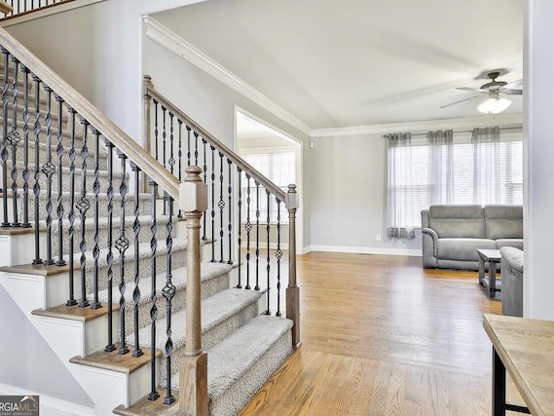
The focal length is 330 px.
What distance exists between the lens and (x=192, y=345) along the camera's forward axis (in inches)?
55.2

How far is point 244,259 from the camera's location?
18.8 ft

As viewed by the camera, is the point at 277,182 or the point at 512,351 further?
the point at 277,182

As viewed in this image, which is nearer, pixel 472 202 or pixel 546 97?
pixel 546 97

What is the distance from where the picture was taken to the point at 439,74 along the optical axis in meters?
3.94

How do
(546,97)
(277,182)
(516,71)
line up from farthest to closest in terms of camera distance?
(277,182) → (516,71) → (546,97)

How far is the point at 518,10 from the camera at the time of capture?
261 centimetres

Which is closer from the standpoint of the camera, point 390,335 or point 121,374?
point 121,374

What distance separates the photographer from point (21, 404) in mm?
1780

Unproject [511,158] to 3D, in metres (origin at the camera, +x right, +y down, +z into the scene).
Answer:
(4.18, -0.88, 5.69)

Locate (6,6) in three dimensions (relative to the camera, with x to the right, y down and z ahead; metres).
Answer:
(-2.76, -2.06, 3.46)

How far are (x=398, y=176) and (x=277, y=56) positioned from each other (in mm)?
3894

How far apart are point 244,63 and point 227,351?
3067 millimetres

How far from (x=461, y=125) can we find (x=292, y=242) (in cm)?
525

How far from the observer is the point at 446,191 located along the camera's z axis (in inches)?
239

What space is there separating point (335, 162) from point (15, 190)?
5.98m

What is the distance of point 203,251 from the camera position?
2653 mm

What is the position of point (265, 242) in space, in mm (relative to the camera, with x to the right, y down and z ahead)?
(-259, 775, 7488)

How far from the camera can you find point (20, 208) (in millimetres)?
1925

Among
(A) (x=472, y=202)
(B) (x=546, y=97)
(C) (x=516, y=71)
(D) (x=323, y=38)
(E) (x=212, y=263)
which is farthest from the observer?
(A) (x=472, y=202)

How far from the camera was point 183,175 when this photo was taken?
344 centimetres

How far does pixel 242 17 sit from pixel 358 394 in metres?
2.97

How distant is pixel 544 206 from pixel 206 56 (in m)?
3.29
